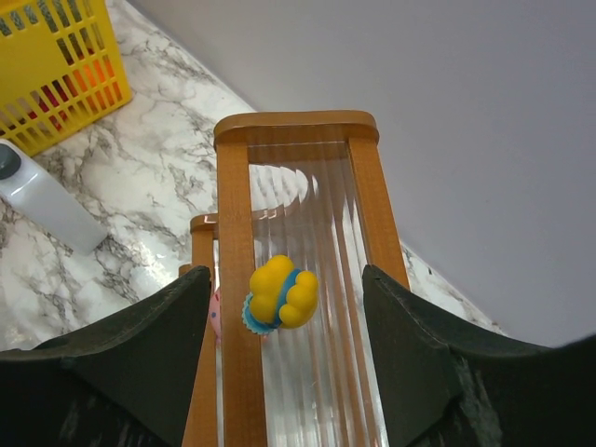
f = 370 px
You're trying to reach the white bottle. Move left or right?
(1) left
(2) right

1

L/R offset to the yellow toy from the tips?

left by 0.1 centimetres

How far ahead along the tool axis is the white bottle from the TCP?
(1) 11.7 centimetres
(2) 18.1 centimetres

2

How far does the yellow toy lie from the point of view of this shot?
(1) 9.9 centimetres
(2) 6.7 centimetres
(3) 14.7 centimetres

3

